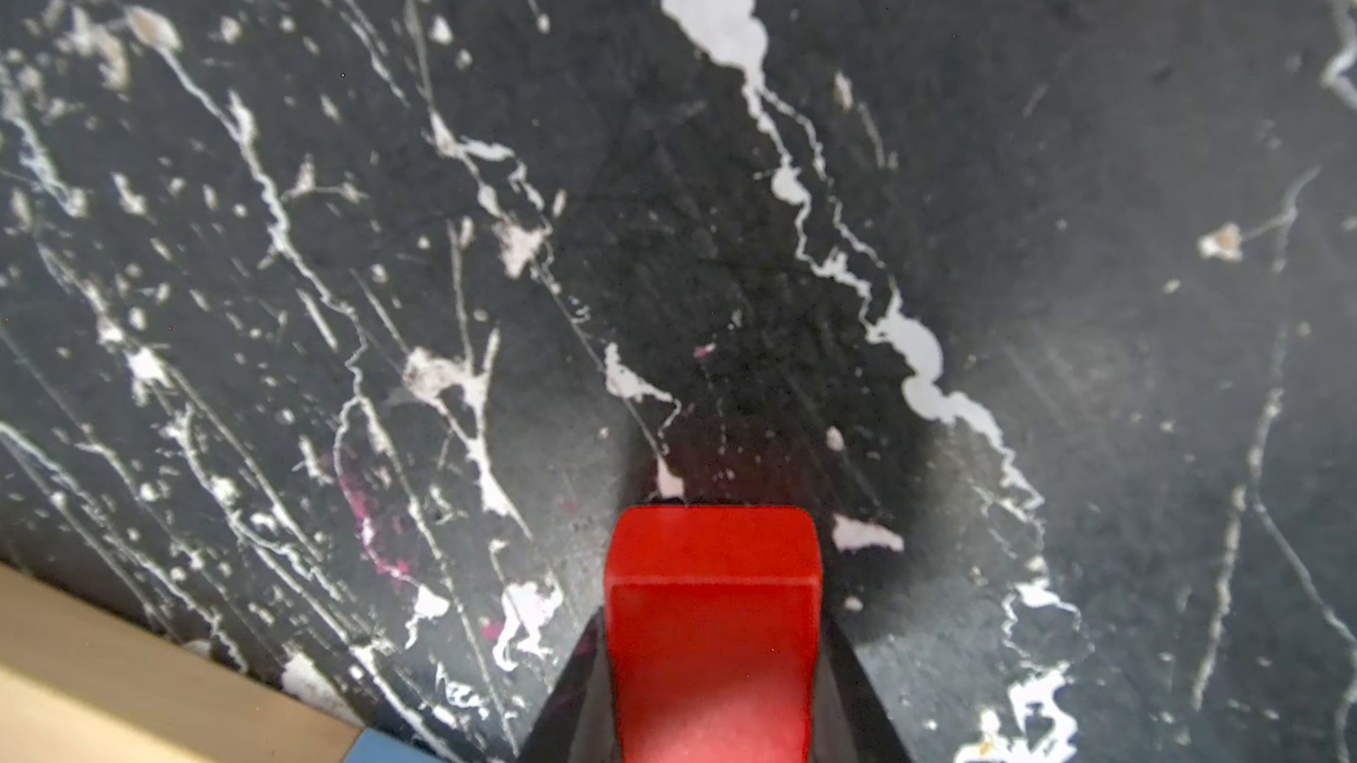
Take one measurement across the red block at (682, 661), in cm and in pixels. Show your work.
Physical size ~ 2.8 cm
Endpoints: (611, 661), (815, 661)
Size in the image = 815 - 611 = 204 px
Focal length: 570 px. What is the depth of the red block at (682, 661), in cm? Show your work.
Distance = focal length * physical size / size in the image = 570 * 2.8 / 204 = 7.8 cm
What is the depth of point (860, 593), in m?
0.09
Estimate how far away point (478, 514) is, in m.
0.10
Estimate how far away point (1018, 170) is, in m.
0.07
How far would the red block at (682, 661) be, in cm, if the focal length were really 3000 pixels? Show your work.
Distance = focal length * physical size / size in the image = 3000 * 2.8 / 204 = 41.2 cm
